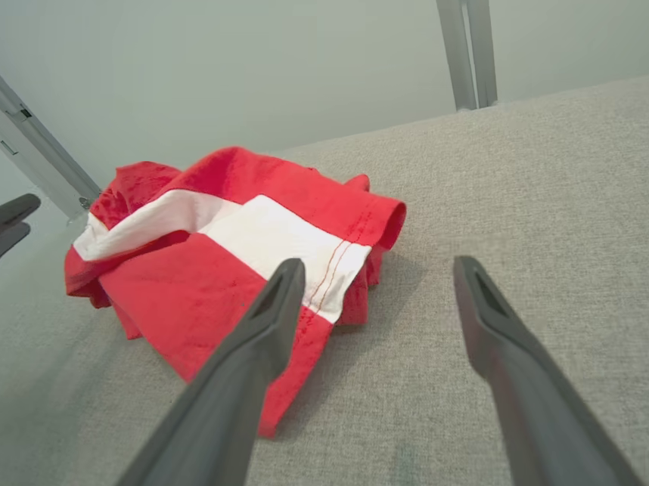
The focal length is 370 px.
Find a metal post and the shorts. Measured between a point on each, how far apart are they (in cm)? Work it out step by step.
Metal post: pixel (458, 35), depth ≈ 59.8 cm
Shorts: pixel (215, 270), depth ≈ 19.7 cm
Difference across the image ≈ 41.3 cm
Depth difference = 59.8 - 19.7 = 40.1 cm
Distance = √(difference across the image² + depth difference²) = √(41.3² + 40.1²) = 57.6 cm
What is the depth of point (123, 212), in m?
0.255
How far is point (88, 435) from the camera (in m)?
0.227
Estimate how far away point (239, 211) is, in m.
0.221
